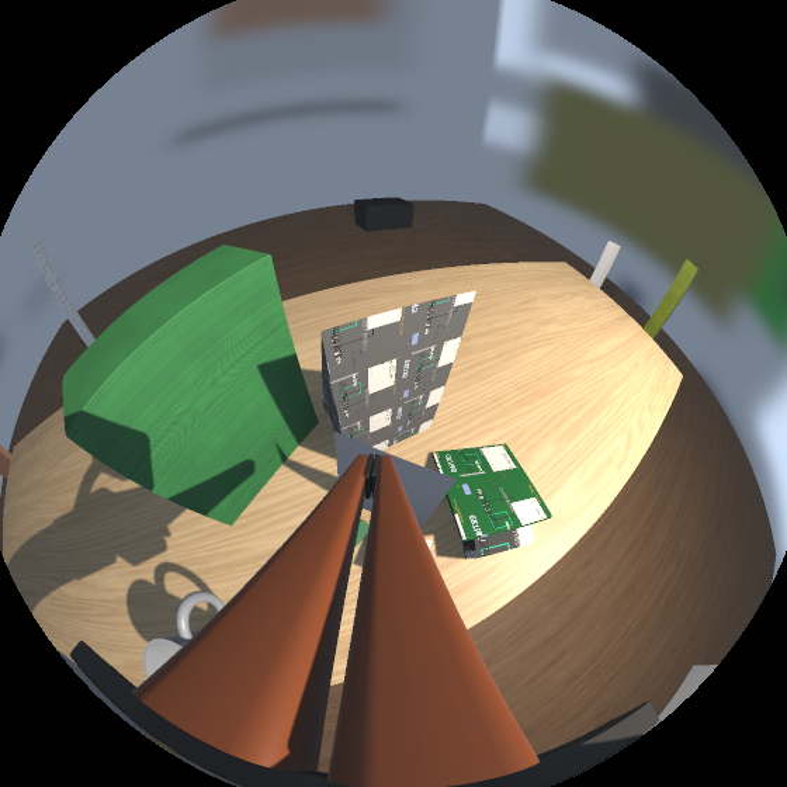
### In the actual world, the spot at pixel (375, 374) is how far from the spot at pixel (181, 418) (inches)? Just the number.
5

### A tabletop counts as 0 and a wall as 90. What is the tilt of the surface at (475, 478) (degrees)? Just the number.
25

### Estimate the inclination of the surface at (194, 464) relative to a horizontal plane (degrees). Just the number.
90

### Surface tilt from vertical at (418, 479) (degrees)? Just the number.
11

